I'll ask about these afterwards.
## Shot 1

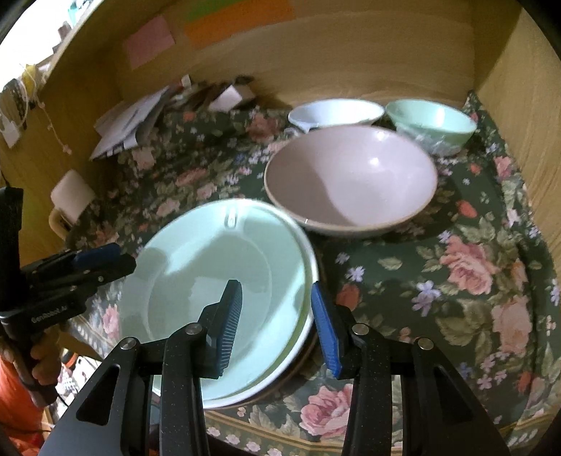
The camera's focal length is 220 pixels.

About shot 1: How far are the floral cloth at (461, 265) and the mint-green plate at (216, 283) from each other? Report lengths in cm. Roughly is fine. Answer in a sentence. The distance separating the floral cloth at (461, 265) and the mint-green plate at (216, 283) is roughly 22 cm.
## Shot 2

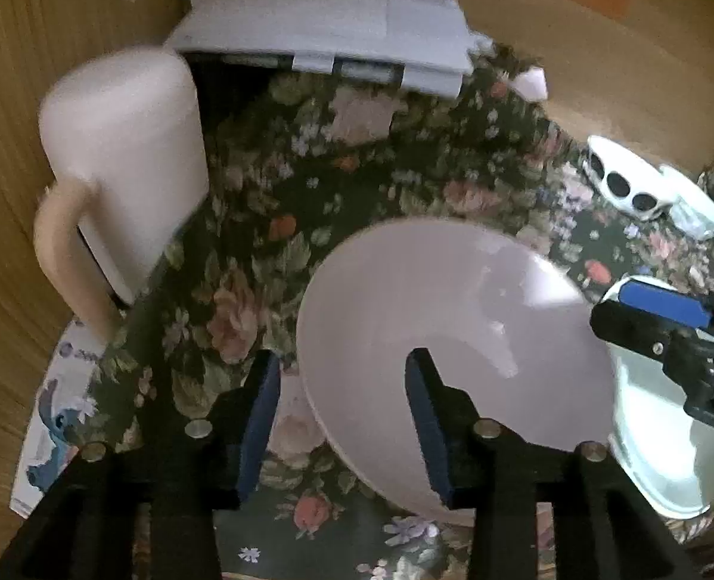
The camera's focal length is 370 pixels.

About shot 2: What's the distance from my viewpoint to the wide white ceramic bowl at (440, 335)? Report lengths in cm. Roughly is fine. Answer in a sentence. The photo places the wide white ceramic bowl at (440, 335) at a depth of 20 cm.
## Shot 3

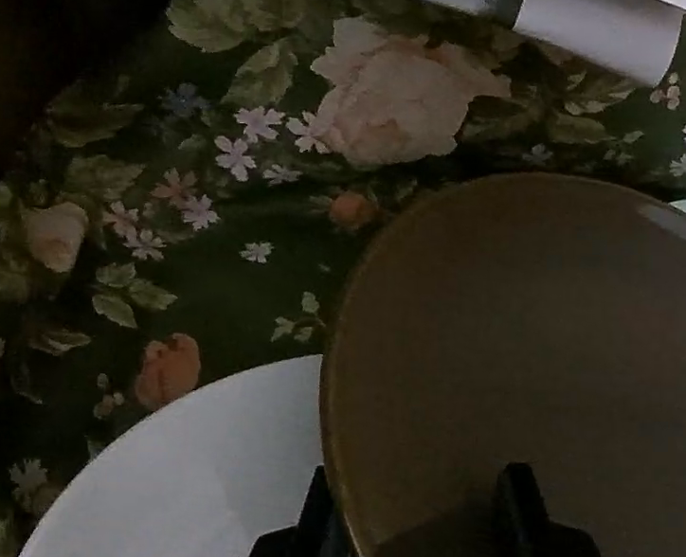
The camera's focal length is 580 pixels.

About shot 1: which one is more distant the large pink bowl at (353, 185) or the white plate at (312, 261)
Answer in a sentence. Of the large pink bowl at (353, 185) and the white plate at (312, 261), the one farther from the camera is the large pink bowl.
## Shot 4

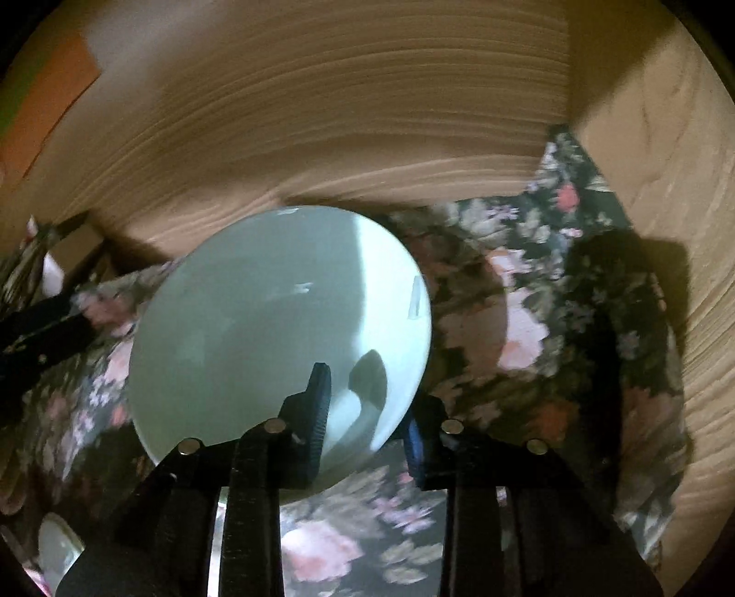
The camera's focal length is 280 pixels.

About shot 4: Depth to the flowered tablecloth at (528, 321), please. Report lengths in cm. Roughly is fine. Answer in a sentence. Judging by eye, the flowered tablecloth at (528, 321) is 12 cm from the camera.
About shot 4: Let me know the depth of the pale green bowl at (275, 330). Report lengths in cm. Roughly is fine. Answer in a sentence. The camera depth at the pale green bowl at (275, 330) is 17 cm.
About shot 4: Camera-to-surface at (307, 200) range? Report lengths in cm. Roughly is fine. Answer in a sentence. The surface at (307, 200) is at a depth of 23 cm.
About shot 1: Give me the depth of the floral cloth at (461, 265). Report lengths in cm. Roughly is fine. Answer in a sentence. From the lens, the floral cloth at (461, 265) is about 14 cm away.
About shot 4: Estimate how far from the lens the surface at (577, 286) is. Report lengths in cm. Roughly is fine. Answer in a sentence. Looking through the camera, the surface at (577, 286) is about 12 cm away.
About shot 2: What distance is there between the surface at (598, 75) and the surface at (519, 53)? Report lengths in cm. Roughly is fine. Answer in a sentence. The estimated distance from the surface at (519, 53) to the surface at (598, 75) is 12 cm.
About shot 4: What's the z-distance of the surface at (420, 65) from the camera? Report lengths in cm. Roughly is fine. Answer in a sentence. The camera is separated from the surface at (420, 65) by 13 cm.
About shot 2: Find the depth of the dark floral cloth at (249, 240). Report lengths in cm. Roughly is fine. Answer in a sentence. The dark floral cloth at (249, 240) is at a depth of 24 cm.
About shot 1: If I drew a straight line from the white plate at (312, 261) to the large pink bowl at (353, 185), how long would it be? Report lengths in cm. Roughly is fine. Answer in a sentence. The estimated distance from the large pink bowl at (353, 185) to the white plate at (312, 261) is 11 cm.
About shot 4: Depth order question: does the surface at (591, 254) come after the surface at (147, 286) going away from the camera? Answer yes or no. no
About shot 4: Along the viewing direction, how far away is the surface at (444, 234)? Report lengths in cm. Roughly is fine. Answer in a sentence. Seen from the camera, the surface at (444, 234) lies at a depth of 16 cm.
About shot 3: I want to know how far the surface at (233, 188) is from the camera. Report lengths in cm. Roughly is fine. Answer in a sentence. Judging by eye, the surface at (233, 188) is 20 cm from the camera.
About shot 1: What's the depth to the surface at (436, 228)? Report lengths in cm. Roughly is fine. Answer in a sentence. The distance between the lens and the surface at (436, 228) is 18 cm.
